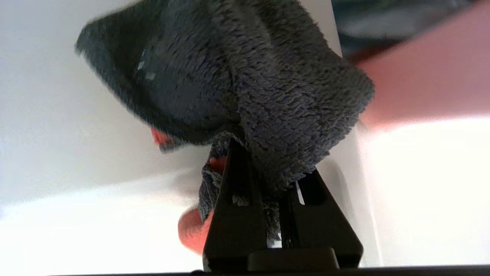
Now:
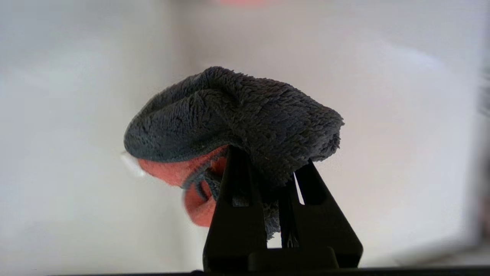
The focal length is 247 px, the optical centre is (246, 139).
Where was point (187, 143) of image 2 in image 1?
moved
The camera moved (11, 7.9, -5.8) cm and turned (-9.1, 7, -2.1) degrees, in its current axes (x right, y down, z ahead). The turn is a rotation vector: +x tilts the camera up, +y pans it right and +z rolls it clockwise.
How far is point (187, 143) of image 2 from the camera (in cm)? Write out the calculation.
Match in image 1: it moved, so can't triangulate
Depth ~ 14.8 cm
